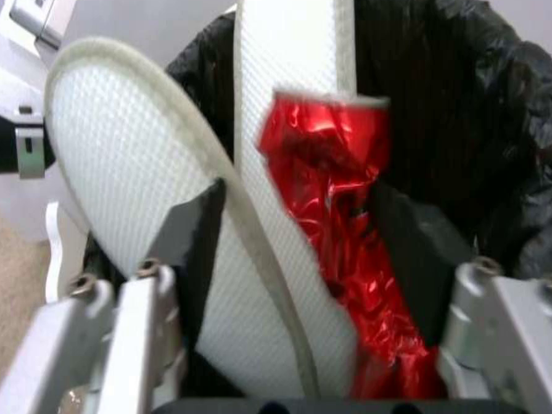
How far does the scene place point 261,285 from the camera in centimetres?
15.9

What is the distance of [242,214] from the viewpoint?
0.493 ft

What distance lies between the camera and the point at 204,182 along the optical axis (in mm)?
144

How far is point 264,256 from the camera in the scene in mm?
156

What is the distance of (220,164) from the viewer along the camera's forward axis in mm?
143

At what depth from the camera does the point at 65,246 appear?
0.63 metres

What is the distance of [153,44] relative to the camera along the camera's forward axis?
1.225 feet
